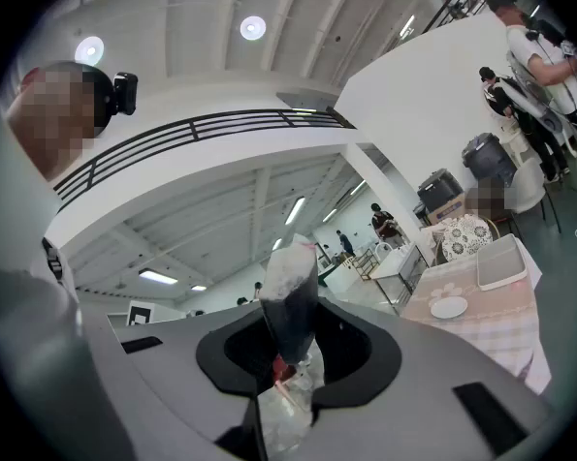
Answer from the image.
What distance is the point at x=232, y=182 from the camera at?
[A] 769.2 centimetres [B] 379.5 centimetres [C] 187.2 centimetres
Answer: C
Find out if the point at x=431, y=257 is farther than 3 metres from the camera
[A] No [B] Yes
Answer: A
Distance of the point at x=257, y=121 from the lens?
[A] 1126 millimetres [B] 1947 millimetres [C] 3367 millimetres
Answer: B
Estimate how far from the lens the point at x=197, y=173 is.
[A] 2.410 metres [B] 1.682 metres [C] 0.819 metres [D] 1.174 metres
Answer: D
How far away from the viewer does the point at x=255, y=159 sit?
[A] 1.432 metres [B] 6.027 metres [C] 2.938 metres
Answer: A
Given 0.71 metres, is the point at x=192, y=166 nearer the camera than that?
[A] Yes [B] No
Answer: B
